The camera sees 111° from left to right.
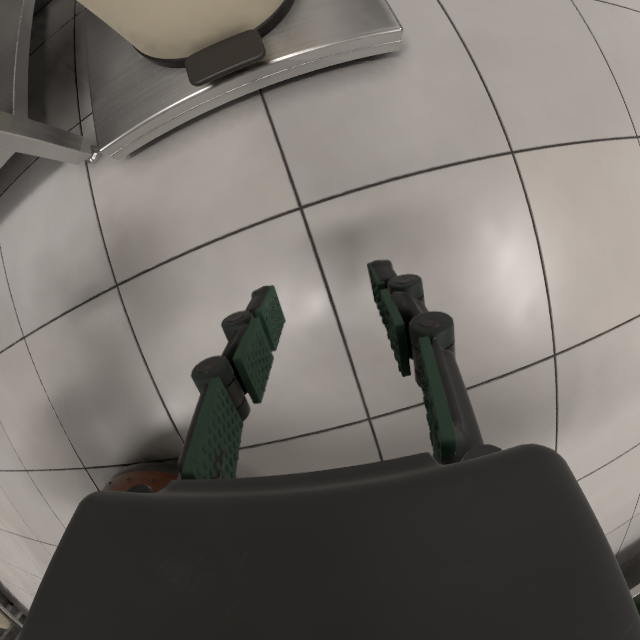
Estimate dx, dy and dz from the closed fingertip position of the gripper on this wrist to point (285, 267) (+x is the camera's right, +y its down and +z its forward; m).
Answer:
(-0.050, -0.067, 0.284)

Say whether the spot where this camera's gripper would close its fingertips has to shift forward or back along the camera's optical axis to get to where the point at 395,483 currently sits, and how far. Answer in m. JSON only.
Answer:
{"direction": "back", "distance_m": 0.128}

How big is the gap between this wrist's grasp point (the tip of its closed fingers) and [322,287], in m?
0.289

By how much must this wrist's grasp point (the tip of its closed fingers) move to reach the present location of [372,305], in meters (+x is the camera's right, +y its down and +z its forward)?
(0.071, -0.014, 0.287)

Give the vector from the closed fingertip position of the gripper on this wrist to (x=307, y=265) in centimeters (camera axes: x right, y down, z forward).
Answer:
(-1.9, -6.9, 28.1)

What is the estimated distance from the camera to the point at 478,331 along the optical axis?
17.85 inches

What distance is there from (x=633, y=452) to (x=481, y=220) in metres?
0.678

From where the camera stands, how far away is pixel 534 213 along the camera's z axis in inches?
16.07

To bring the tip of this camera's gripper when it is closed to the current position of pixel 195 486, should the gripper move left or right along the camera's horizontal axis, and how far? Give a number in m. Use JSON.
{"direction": "left", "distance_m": 0.026}

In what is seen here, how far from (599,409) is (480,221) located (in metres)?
0.446

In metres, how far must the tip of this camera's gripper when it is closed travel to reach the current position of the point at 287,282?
0.296

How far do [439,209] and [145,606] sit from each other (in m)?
0.476

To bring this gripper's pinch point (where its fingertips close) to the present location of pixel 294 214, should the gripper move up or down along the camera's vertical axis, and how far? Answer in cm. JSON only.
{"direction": "up", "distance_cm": 13.9}

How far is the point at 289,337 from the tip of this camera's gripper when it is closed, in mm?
311

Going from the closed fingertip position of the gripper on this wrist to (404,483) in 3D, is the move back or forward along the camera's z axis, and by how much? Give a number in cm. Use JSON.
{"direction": "back", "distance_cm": 12.8}

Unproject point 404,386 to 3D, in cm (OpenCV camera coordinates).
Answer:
(12.7, 10.0, 48.0)

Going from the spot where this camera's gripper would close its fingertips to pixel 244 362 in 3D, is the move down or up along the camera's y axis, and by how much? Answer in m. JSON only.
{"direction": "down", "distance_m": 0.022}

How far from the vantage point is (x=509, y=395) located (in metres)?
0.471

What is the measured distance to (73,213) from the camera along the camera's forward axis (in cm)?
45.8

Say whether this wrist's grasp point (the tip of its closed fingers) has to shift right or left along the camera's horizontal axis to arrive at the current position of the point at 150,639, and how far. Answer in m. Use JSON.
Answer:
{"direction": "left", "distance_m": 0.024}
